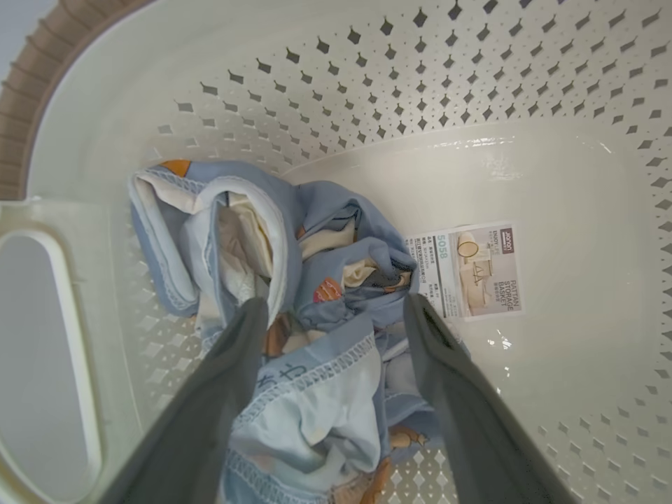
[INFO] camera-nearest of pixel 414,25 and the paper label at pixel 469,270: pixel 414,25
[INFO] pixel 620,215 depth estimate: 7.0 inches
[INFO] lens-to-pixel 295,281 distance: 5.9 inches
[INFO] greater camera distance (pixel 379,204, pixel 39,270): pixel 39,270
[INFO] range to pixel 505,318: 7.8 inches
